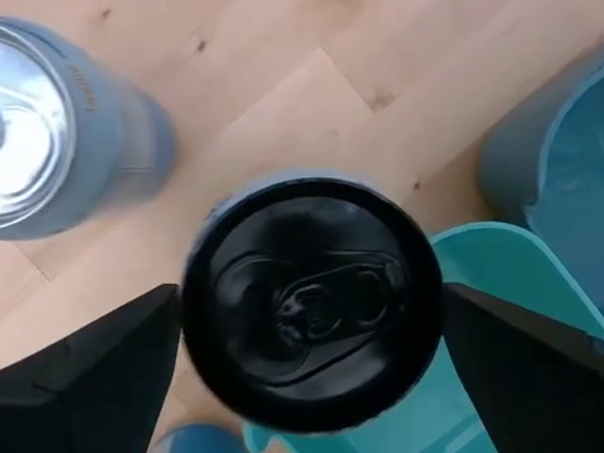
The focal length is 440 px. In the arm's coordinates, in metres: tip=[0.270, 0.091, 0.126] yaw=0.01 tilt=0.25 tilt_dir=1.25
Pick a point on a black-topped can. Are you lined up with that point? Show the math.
Black-topped can: at (310, 303)
Spot straight below the gripper: (317, 304)
Error right in the image ≈ -0.005 m
Error up in the image ≈ 0.005 m
Image right, in the arm's axes = (cos(yaw), sin(yaw)) = (cos(0.01), sin(0.01)) = (1.000, 0.010)
Image up, in the arm's axes = (-sin(yaw), cos(yaw)) = (-0.010, 1.000)
Move = error right × image right + error up × image up = -0.005 × (1.000, 0.010) + 0.005 × (-0.010, 1.000) = (-0.005, 0.005) m
Goal = tip + move = (0.270, 0.091) + (-0.005, 0.005) = (0.265, 0.096) m
Distance to move = √((-0.005)² + 0.005²) = 0.007 m
Lined up (within 0.02 m)? 0.007 < 0.02, so yes
